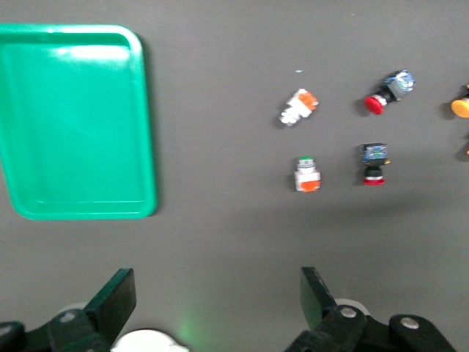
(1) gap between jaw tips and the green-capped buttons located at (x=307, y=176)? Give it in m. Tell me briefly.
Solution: The green-capped buttons located at (x=307, y=176) sits 0.388 m from the gripper's fingertips.
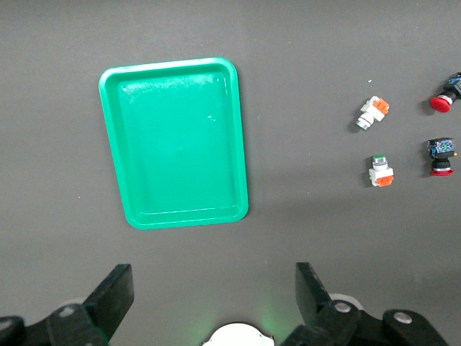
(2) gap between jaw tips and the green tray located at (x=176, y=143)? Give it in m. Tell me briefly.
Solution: The green tray located at (x=176, y=143) sits 0.449 m from the gripper's fingertips.
